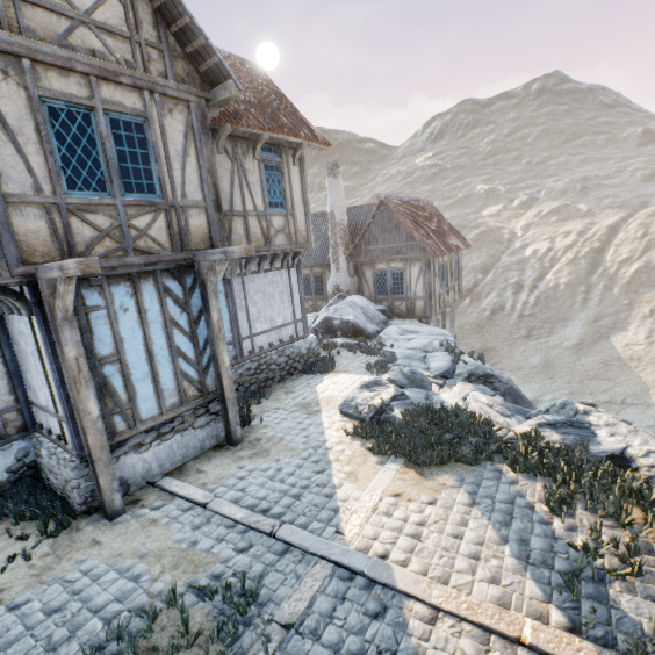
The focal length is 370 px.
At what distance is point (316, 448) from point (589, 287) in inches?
1681

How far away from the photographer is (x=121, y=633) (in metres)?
3.89

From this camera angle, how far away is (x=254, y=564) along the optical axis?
4.76 metres

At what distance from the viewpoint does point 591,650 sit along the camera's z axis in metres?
3.44

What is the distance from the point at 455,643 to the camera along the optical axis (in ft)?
11.9

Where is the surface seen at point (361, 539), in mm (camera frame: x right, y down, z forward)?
(465, 2915, 5045)

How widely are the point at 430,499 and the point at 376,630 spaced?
87.6 inches

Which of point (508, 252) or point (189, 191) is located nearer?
point (189, 191)

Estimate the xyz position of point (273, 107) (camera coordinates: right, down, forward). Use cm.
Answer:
(-162, -653, 1119)

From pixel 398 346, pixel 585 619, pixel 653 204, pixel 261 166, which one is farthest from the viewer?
pixel 653 204

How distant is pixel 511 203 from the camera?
64.9 metres

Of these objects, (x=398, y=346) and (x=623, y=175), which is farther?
(x=623, y=175)

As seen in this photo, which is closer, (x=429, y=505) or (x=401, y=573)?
(x=401, y=573)

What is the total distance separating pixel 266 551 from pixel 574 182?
247 feet

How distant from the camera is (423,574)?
444 centimetres

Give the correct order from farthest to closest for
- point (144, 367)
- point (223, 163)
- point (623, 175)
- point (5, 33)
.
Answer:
point (623, 175)
point (223, 163)
point (144, 367)
point (5, 33)

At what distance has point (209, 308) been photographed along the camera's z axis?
23.7 feet

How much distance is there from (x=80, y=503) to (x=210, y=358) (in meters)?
3.37

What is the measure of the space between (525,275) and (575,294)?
6.30 metres

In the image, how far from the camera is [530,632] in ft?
11.9

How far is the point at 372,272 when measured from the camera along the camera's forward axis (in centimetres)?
1954

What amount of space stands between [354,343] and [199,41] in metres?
10.3

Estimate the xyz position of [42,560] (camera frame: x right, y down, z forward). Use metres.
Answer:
(-4.13, 3.37, 5.12)
